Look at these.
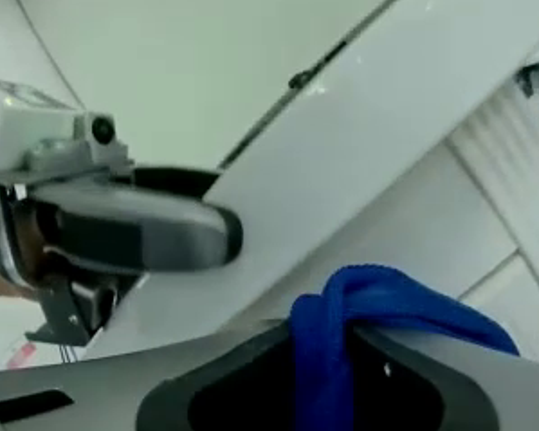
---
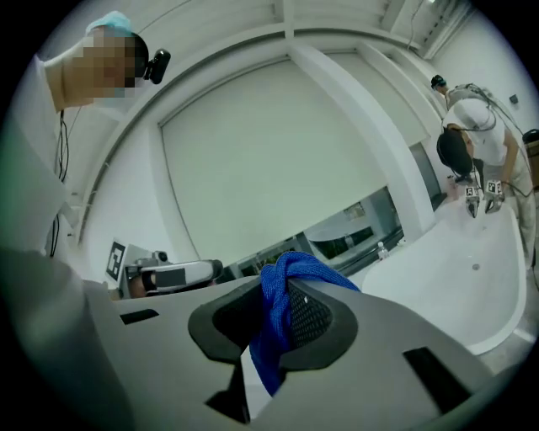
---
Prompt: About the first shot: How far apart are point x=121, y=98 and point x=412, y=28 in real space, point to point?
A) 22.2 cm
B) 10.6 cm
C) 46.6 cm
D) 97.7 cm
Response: D

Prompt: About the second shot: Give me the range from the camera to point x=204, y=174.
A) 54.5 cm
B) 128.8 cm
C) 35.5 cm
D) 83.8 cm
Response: D

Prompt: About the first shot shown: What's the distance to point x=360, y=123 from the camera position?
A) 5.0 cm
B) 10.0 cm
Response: B

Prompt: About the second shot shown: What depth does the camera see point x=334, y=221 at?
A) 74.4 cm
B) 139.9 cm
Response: B

